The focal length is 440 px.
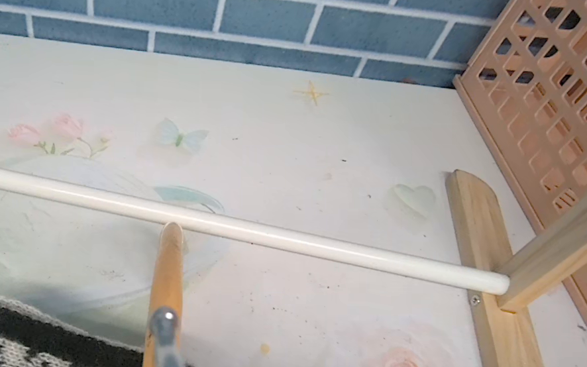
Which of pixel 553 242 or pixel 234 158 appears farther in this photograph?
pixel 234 158

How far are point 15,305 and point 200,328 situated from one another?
4.54 inches

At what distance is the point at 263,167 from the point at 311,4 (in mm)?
183

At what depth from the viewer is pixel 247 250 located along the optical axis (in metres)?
0.321

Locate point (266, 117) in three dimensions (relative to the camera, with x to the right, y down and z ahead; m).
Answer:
(-0.029, -0.053, 0.435)

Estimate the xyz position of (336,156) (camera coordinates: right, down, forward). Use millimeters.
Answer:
(31, -18, 427)

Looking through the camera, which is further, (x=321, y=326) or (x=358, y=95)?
(x=358, y=95)

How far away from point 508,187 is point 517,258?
0.408 ft

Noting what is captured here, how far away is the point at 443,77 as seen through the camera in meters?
0.580

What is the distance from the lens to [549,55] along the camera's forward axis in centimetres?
50.5

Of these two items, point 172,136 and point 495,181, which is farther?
point 495,181

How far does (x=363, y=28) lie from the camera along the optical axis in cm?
52.9

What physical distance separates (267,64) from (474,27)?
194 mm

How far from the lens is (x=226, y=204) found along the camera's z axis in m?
0.346

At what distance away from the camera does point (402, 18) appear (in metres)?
0.532

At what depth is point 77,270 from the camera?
0.846 feet

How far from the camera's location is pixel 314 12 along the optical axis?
50.6 centimetres

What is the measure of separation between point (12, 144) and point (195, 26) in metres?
0.229

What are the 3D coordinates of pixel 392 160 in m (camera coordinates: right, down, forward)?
(0.077, -0.013, 0.445)

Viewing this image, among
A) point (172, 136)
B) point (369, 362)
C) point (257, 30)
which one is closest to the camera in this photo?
point (369, 362)

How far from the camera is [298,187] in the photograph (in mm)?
385

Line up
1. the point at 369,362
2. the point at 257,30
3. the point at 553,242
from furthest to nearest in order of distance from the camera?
the point at 257,30, the point at 553,242, the point at 369,362

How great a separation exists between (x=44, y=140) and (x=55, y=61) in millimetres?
104
